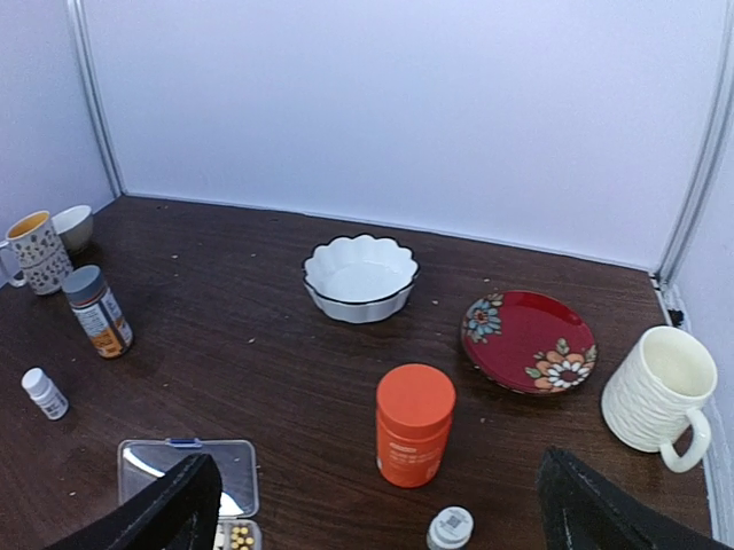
The breadth of the lid at (416, 395) is about 4.9 cm.
The distance separating the lid at (416, 395) and the small white bottle at (450, 532) is roughly 9.9 cm.
The small white bottle at (450, 532) lies at roughly 21.5 cm from the camera.
